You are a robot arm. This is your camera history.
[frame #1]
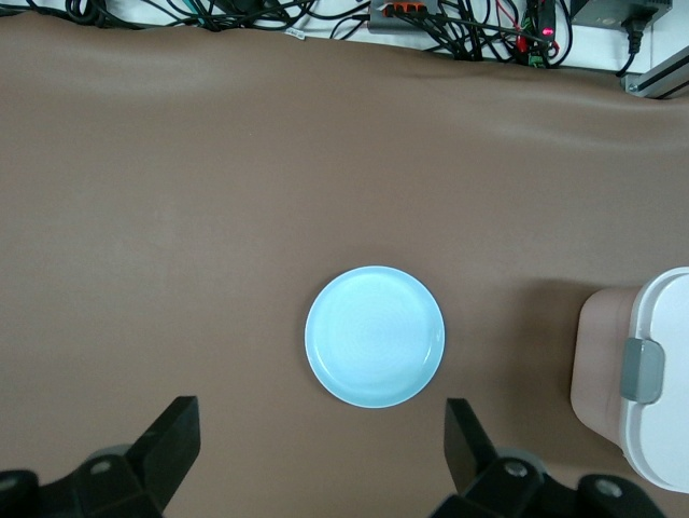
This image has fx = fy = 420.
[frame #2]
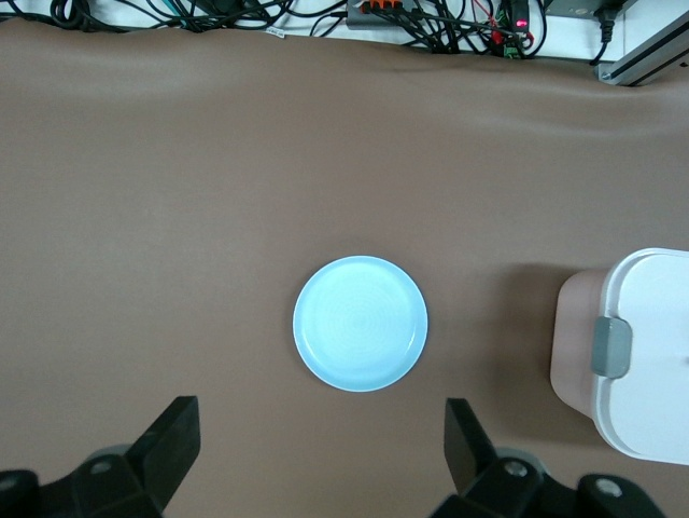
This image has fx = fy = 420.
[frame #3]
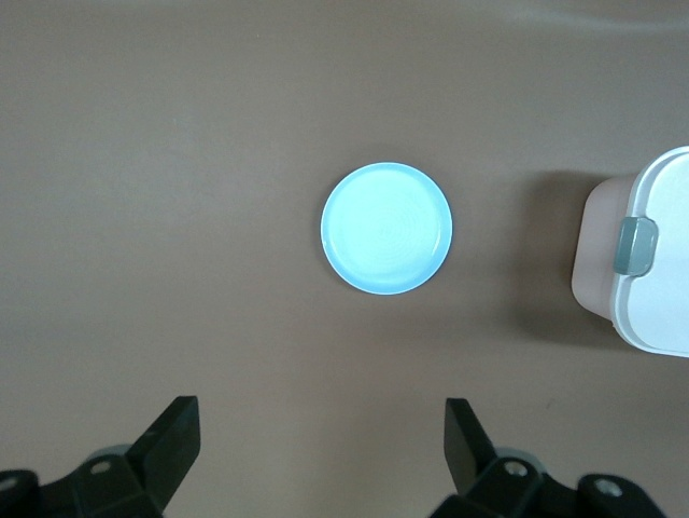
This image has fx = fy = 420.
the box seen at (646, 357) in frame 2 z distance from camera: 18.1 inches
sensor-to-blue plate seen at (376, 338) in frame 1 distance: 22.2 inches
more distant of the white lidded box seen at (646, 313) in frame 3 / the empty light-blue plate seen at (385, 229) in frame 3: the empty light-blue plate
